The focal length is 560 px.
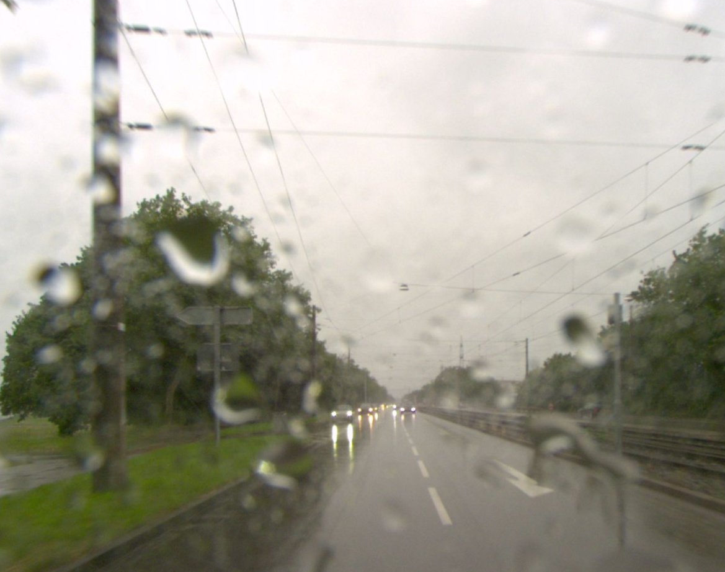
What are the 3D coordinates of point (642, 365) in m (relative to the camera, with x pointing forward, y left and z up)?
(54.32, -28.14, -7.85)

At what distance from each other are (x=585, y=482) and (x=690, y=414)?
4282 centimetres

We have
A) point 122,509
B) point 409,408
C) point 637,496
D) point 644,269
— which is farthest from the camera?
point 409,408

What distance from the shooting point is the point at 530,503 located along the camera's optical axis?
821 cm

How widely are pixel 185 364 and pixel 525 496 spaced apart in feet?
110

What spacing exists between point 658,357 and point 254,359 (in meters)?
38.0

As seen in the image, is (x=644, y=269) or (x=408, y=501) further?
(x=644, y=269)

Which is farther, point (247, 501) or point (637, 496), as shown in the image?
point (247, 501)

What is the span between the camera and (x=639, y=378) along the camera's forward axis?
5586 centimetres

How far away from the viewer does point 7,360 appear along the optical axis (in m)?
62.8

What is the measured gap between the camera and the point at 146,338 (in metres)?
35.0

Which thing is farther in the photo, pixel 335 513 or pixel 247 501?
pixel 247 501

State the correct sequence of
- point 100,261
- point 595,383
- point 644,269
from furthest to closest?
point 595,383, point 644,269, point 100,261

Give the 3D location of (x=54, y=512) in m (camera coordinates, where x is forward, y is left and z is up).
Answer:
(7.81, 4.33, -3.20)

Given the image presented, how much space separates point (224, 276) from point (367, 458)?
25341 mm

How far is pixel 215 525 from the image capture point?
7660mm

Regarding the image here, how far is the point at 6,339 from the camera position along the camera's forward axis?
6397cm

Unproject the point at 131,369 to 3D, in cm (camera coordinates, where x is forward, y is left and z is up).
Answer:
(3564, 1417, -531)

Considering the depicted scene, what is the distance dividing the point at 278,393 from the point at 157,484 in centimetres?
5204

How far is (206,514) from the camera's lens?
828 centimetres

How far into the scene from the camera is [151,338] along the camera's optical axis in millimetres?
36702

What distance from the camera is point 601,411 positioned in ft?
148

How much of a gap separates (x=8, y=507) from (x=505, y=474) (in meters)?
9.18
